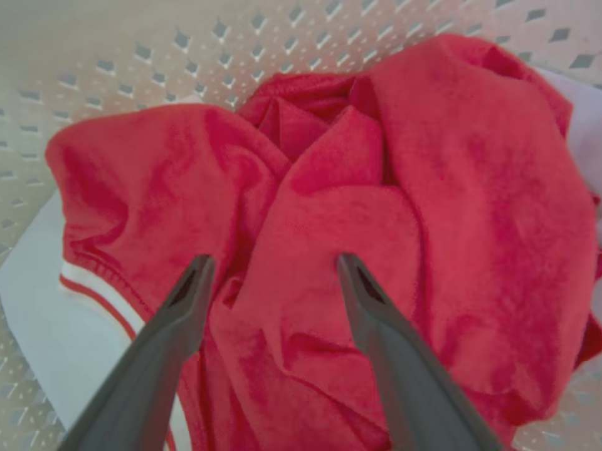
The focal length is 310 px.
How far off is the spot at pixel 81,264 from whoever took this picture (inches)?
4.8

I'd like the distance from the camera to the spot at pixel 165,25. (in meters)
0.096

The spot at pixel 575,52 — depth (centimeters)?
11.8

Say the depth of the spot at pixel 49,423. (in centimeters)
12.9

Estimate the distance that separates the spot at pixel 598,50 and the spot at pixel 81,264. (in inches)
8.4

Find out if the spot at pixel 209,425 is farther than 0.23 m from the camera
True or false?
false

